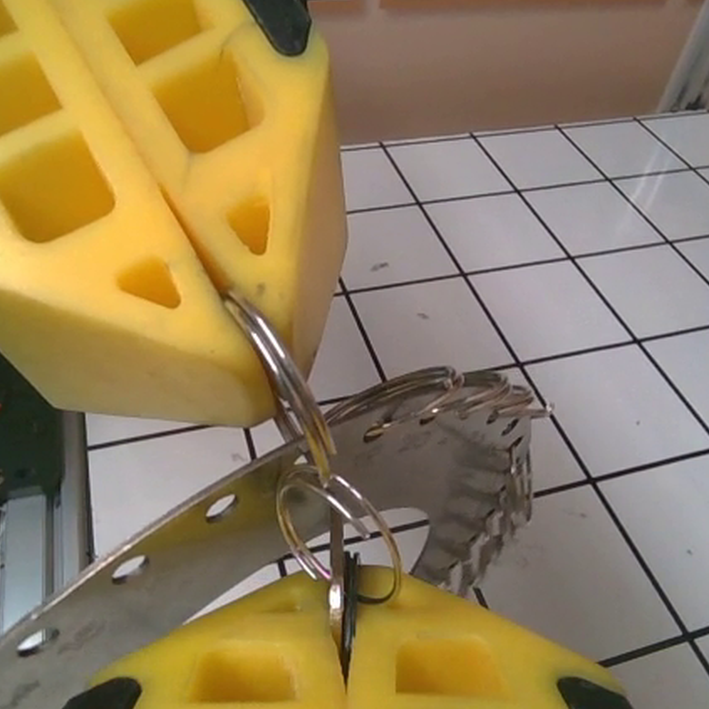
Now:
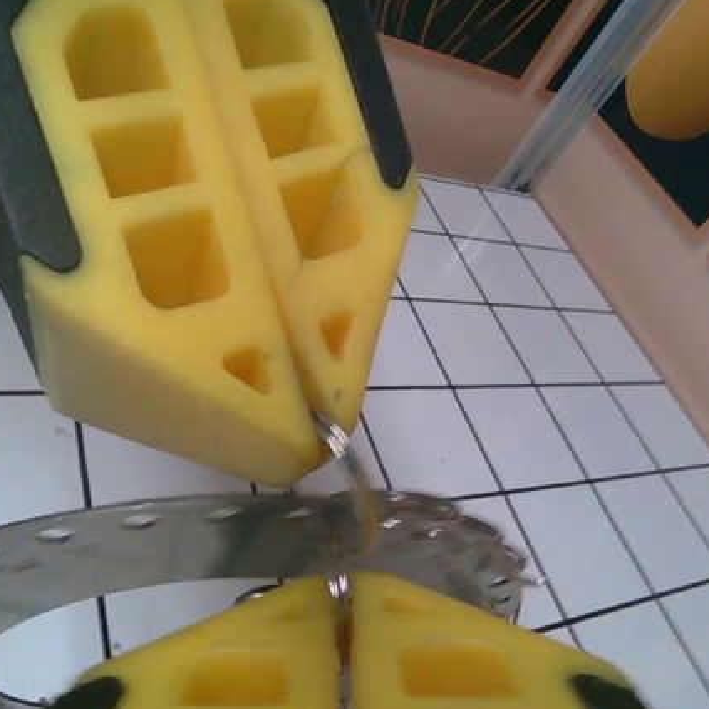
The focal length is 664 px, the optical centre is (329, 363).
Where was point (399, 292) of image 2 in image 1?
[559, 253]
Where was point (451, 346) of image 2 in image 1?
[630, 297]
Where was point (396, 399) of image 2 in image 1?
[573, 366]
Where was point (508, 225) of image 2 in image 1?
[680, 150]
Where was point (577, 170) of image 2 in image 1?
out of view
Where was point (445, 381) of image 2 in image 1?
[628, 336]
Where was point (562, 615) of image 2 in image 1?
out of view
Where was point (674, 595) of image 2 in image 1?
out of view
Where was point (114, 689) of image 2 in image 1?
on the gripper
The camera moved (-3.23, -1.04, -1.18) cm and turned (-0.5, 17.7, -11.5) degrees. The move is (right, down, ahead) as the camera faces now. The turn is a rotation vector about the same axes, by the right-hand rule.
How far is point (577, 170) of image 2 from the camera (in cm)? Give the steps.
Same point in image 1: out of view, so can't triangulate
Estimated depth ≈ 86.0 cm
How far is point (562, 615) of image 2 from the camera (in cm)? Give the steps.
Same point in image 1: out of view, so can't triangulate
Estimated depth ≈ 45.2 cm
